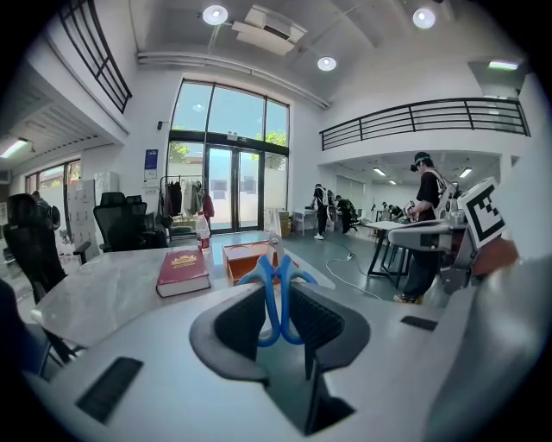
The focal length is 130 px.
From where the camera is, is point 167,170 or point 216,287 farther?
point 167,170

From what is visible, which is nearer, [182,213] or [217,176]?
[182,213]

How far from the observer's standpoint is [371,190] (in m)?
6.242

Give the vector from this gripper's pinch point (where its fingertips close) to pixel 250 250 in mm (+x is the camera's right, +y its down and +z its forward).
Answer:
(-120, 81, 443)

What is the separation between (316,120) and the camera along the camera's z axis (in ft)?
13.720

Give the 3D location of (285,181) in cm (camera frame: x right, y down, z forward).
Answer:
(29.4, -130.0, 430.8)

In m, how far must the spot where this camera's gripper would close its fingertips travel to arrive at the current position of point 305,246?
2.834

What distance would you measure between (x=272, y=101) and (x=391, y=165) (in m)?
4.826

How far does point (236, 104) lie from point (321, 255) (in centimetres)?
460.3

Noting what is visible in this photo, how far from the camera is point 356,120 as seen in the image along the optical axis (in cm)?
303.3

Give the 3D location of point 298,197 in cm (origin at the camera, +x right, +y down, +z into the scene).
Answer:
(75.3, -76.3, 428.7)

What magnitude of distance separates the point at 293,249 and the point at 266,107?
4463 mm

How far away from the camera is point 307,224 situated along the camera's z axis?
435.9 cm

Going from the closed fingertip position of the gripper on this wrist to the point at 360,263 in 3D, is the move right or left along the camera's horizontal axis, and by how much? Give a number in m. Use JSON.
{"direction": "right", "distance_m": 1.455}

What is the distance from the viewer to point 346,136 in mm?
3533

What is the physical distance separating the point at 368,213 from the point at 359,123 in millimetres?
4977

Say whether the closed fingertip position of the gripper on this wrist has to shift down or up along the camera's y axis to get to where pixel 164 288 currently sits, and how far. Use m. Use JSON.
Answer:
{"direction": "down", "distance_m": 0.157}

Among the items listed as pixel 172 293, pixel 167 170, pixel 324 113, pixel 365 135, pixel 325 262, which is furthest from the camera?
pixel 324 113

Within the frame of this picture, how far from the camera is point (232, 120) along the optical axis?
3055mm

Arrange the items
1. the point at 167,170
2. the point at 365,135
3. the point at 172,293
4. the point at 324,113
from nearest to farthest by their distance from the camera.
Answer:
the point at 172,293, the point at 167,170, the point at 365,135, the point at 324,113

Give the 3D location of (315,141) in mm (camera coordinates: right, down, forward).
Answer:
(1440, -2928, 4298)

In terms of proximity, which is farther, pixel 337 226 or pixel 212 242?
pixel 337 226

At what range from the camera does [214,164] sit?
306.4 cm

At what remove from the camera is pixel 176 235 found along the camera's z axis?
2.872 m

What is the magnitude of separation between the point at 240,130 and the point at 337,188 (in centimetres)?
443.3

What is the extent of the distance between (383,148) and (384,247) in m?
2.571

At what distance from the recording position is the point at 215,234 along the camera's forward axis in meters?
3.338
